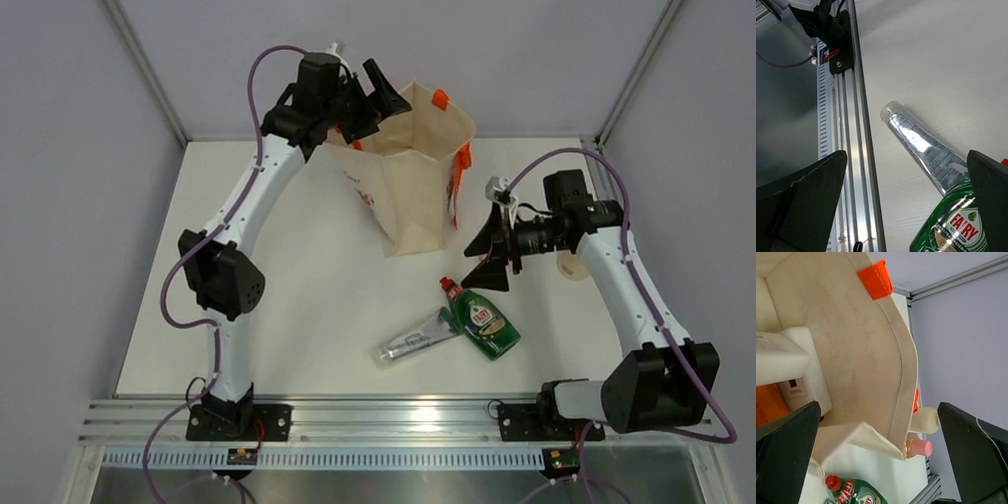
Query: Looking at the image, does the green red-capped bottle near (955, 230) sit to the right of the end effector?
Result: yes
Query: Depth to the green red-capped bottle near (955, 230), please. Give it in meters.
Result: Depth: 0.286 m.
